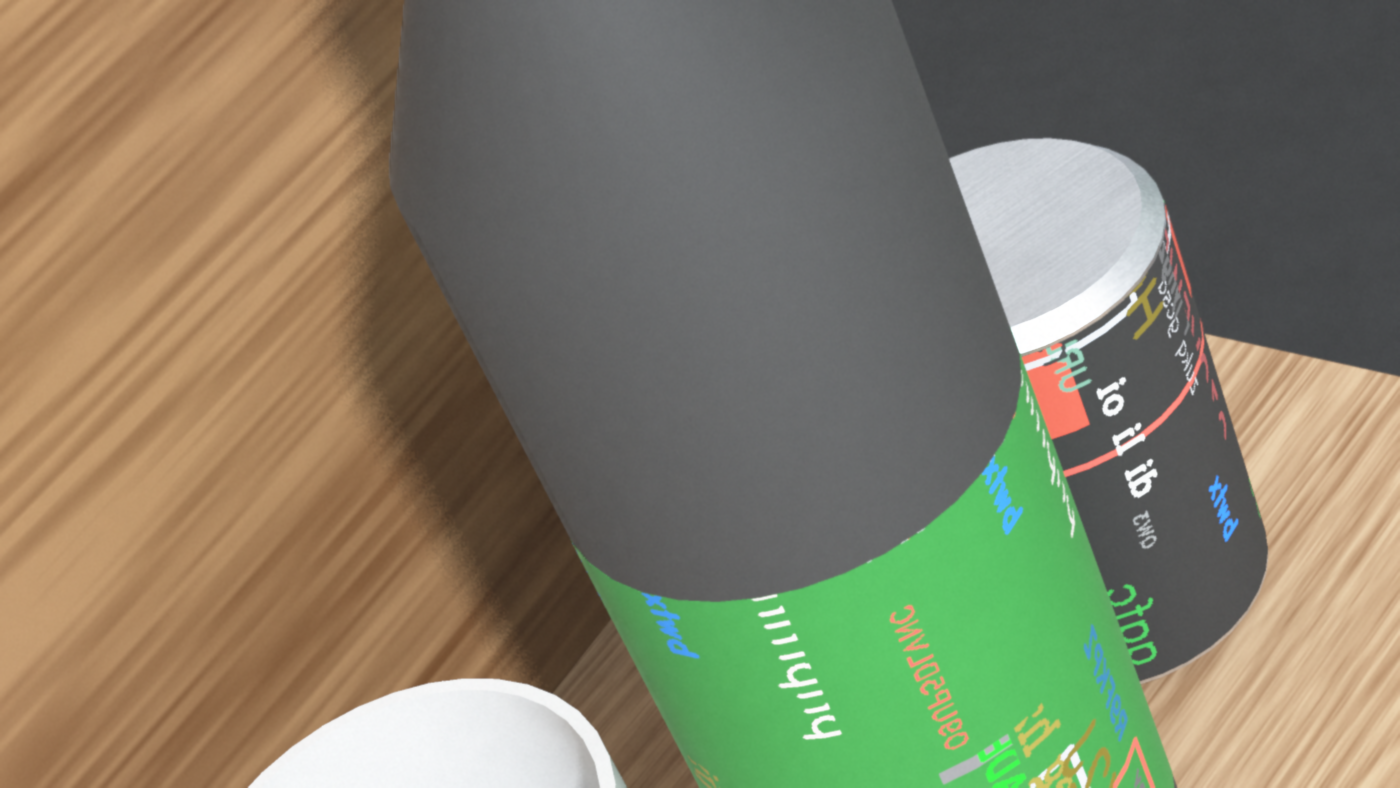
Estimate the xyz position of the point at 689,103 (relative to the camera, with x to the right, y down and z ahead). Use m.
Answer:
(-0.002, -0.044, 0.426)

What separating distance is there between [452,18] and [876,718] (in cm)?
14.8

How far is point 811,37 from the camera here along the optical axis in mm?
436

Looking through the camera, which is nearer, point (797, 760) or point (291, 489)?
point (797, 760)

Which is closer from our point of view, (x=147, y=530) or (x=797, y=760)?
(x=797, y=760)

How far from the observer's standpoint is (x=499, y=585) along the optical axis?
0.692 m

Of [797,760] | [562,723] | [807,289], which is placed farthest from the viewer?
[562,723]

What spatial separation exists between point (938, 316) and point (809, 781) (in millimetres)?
95

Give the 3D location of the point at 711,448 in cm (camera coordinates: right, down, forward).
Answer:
(0.2, 0.9, 45.6)

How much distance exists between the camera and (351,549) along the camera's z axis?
0.650 meters

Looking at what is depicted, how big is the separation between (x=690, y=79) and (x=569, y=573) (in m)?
0.301

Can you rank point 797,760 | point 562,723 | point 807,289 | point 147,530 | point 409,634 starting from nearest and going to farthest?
point 807,289
point 797,760
point 562,723
point 147,530
point 409,634

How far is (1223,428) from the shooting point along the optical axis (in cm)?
62.8

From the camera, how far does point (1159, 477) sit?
2.001 feet

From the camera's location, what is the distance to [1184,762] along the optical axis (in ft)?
2.051

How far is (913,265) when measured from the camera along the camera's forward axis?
1.498ft

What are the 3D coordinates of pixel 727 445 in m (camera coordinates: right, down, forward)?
(0.004, 0.008, 0.456)

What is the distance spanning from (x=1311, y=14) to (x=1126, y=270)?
1908 millimetres

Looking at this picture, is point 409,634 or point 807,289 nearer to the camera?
point 807,289

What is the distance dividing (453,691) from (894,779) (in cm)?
11.3

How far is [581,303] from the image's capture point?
17.30 inches

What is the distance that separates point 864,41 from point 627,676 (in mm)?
297

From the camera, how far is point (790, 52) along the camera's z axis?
433 millimetres
